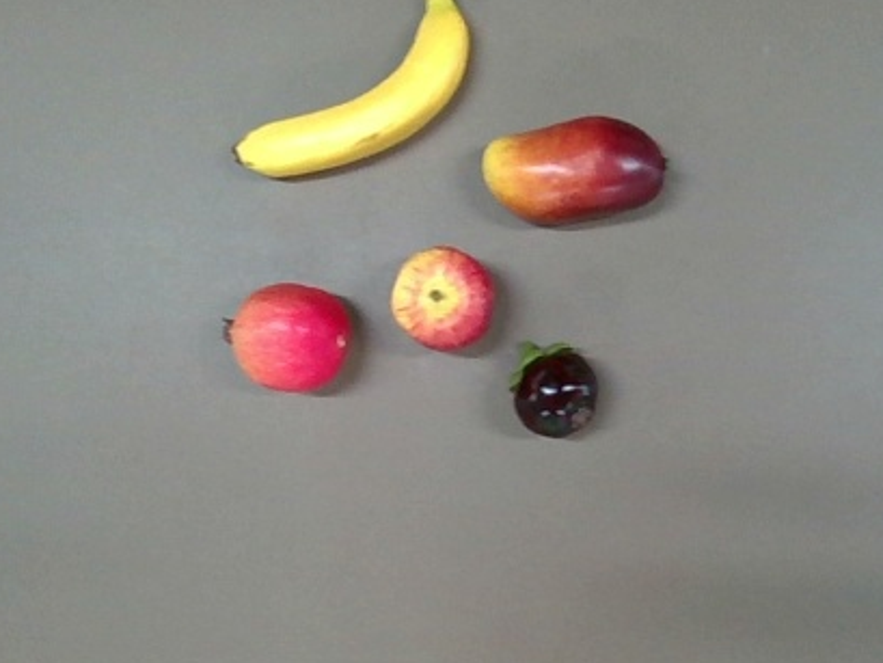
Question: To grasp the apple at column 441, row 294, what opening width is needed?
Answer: ~6.7 centimetres

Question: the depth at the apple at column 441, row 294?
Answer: ~55.1 centimetres

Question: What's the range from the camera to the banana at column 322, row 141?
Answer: ~57.3 centimetres

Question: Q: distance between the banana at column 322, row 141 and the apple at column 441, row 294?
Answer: ~13.9 centimetres

